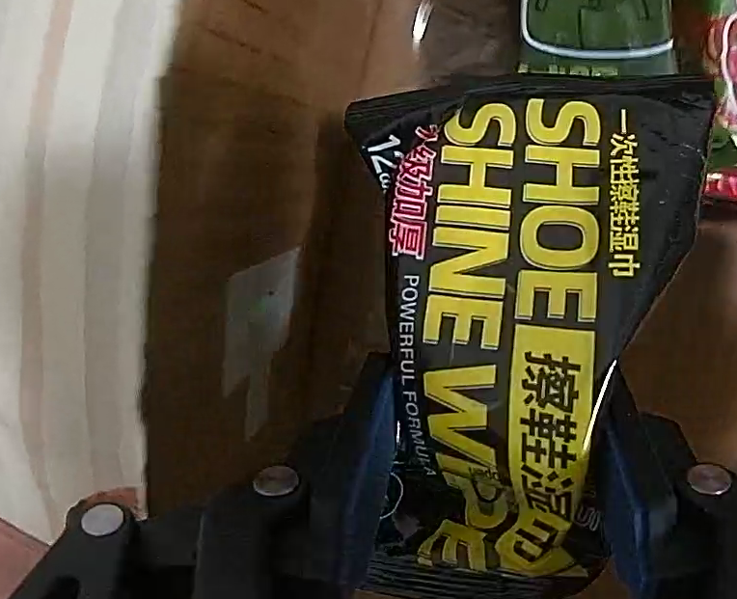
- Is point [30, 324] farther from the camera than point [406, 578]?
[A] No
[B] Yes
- [B]
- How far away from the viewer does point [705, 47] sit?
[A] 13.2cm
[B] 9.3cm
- [A]
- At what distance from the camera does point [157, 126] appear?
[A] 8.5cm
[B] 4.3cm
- [A]
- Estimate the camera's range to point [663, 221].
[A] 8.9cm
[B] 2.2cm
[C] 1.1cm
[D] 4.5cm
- [A]
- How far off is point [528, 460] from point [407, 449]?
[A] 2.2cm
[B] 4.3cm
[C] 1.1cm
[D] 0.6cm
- [A]
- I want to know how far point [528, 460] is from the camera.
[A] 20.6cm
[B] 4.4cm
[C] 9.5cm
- [C]
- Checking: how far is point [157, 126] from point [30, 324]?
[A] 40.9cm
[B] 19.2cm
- [B]
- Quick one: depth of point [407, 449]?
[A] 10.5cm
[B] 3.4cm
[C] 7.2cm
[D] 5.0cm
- [A]
